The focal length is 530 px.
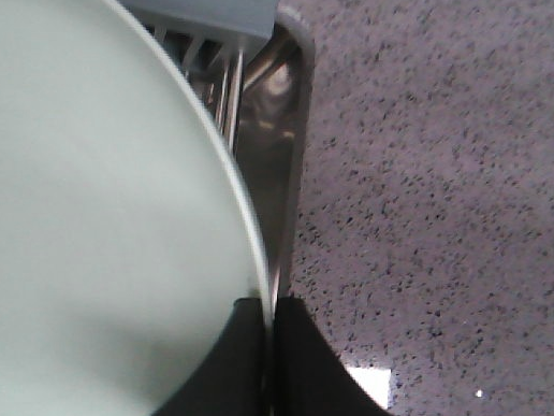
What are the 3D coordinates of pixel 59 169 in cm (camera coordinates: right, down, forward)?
(-5.9, -1.0, 14.4)

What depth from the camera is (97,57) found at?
12.2 cm

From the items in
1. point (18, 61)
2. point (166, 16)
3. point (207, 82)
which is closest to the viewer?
point (18, 61)

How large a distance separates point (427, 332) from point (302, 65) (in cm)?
13.0

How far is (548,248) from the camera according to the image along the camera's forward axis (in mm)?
256

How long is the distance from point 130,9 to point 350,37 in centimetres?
9.3

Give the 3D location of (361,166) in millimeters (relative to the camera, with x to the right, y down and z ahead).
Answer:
(37, -18, 231)

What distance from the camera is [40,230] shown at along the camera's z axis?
0.484 feet

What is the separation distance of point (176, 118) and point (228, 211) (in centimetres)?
2.3

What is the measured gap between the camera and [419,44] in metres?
0.242

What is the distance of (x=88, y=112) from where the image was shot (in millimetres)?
136

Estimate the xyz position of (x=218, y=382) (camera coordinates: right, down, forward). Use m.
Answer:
(-0.009, 0.027, 0.082)

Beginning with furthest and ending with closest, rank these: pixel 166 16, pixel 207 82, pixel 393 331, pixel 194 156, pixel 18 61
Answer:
pixel 207 82
pixel 393 331
pixel 166 16
pixel 18 61
pixel 194 156

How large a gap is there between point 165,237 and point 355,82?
0.131 m

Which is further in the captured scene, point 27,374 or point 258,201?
point 258,201

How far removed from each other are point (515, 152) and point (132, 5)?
183 mm

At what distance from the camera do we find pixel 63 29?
12.5 centimetres

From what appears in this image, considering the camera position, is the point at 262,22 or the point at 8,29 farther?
the point at 262,22

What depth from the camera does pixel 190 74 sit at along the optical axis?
24.9 centimetres

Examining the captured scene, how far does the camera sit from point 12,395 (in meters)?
0.154

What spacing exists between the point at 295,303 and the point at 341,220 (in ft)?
0.388

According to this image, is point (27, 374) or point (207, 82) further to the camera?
point (207, 82)

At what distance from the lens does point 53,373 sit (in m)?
0.149
